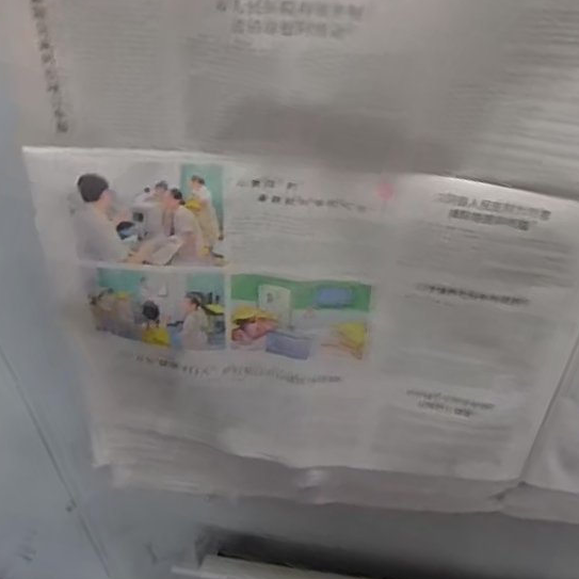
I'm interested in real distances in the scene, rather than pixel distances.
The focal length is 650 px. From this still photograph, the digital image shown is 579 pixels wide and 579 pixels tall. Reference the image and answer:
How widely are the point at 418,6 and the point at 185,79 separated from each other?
0.147 meters

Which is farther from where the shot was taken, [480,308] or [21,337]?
[21,337]

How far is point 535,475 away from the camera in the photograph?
554 millimetres

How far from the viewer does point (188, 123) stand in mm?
427

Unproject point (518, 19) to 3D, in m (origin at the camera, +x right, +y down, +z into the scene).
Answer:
(0.119, -0.140, 0.347)

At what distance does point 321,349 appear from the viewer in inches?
19.91

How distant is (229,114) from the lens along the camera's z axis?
0.418 metres

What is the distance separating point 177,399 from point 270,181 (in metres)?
0.229

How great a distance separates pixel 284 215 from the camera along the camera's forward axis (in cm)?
45.6

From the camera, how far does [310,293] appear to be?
0.481m

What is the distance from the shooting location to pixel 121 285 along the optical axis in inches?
19.26

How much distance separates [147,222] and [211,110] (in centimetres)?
9.4

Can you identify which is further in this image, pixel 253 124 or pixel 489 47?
pixel 253 124

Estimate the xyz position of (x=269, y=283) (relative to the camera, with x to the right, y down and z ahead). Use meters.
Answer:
(-0.015, -0.005, 0.483)

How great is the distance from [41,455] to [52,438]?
51 millimetres

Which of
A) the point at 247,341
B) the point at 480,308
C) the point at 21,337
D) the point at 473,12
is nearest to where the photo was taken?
the point at 473,12

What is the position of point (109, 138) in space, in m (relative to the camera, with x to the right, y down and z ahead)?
(-0.120, -0.100, 0.433)

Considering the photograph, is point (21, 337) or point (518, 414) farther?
point (21, 337)

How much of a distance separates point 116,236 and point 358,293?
0.590ft

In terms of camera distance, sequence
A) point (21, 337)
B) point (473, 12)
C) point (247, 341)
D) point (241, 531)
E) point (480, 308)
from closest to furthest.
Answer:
point (473, 12) < point (480, 308) < point (247, 341) < point (21, 337) < point (241, 531)

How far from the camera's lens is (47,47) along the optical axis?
0.399m

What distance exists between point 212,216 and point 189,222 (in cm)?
1.8

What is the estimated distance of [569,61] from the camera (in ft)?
1.164
